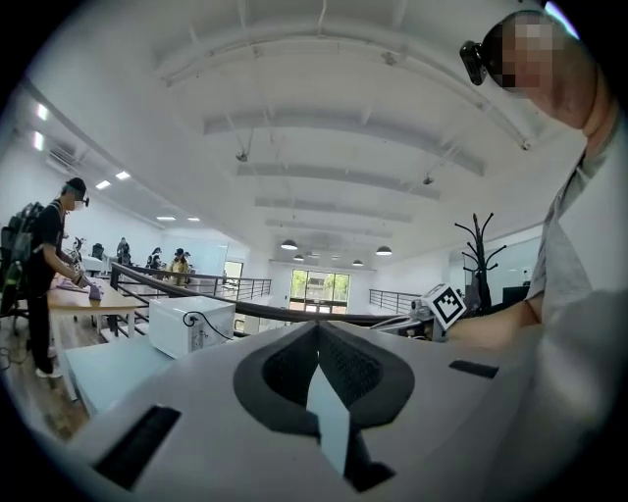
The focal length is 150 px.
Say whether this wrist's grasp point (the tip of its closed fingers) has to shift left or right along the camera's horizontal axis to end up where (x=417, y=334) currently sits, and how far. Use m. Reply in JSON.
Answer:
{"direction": "right", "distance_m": 0.174}

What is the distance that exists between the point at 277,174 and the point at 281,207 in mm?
1392

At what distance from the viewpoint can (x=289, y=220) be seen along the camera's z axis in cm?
553.0

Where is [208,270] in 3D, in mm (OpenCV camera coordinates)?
(-4097, 818, 4958)

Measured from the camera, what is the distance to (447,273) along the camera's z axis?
355.6cm

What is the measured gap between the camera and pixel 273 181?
376.0 centimetres

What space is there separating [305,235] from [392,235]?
3681mm

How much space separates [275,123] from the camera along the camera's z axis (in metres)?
1.931

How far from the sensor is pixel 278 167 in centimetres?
328.3

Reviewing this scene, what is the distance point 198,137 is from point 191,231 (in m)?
4.512

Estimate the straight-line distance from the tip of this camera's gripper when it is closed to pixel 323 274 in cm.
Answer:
712.4

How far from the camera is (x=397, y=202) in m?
3.991

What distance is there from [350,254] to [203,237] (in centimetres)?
671.3

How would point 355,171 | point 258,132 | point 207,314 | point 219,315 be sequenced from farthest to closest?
point 355,171 → point 258,132 → point 219,315 → point 207,314

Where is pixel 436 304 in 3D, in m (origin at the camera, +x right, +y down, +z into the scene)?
(0.214, 0.099, 0.211)

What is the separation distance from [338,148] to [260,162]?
181.7cm

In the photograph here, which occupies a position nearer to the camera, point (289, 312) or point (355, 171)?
point (289, 312)

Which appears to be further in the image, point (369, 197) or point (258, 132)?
point (369, 197)

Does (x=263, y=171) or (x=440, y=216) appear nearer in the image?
(x=263, y=171)

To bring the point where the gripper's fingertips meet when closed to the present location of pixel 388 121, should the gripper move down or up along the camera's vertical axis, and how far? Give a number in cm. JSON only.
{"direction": "up", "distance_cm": 209.6}

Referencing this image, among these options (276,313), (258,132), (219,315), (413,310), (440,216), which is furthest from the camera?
(440,216)

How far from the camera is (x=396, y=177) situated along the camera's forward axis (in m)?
3.168

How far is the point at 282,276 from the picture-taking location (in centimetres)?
687.3

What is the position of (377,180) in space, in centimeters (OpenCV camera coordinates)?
(155.9, -171.6, 338.2)

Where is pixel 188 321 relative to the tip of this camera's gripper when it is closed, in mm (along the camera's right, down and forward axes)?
(-535, 249, 361)

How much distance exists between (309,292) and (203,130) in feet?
22.342

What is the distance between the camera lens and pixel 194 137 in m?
1.799
